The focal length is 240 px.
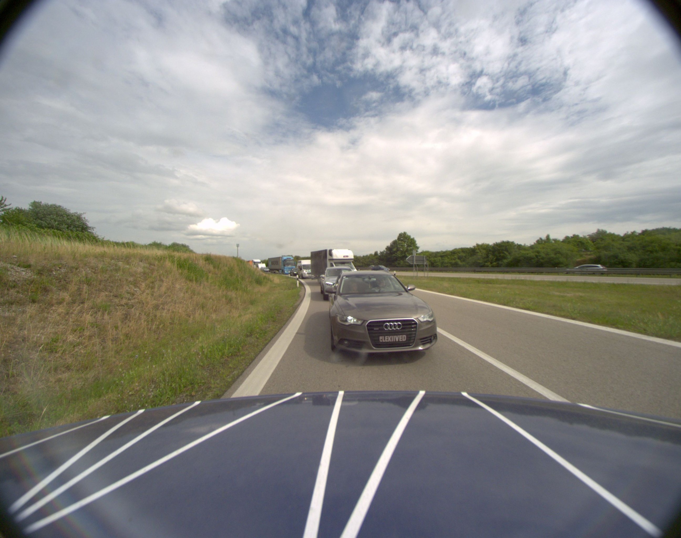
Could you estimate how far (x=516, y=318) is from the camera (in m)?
7.17

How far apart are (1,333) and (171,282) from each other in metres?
6.22

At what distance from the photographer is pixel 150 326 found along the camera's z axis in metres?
7.06

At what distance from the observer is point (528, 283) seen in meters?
21.2

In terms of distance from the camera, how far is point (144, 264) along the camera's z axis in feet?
36.2

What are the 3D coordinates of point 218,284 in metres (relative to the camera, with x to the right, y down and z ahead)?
(-7.10, 0.74, 13.75)

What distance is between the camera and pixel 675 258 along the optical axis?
33983 millimetres

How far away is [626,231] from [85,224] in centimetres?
10759

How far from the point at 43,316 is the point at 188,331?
296 cm

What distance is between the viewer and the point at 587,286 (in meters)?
17.7

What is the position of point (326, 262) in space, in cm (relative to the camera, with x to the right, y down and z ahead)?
(-130, -85, 2099)

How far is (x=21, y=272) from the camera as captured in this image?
20.0 feet

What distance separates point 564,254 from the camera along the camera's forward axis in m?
44.7

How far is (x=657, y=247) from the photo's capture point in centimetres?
3671

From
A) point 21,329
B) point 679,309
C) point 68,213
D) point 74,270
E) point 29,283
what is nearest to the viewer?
point 21,329

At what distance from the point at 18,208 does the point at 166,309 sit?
56647 mm

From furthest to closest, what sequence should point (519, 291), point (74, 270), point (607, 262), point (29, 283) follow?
point (607, 262) > point (519, 291) > point (74, 270) > point (29, 283)

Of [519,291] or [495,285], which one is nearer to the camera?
[519,291]

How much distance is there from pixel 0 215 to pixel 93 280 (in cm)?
4968

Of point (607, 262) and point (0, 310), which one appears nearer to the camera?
point (0, 310)

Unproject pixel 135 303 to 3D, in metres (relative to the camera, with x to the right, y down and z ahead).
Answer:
(-6.59, 1.01, 7.65)

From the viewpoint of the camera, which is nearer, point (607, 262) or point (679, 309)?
point (679, 309)

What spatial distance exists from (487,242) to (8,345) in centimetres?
7000
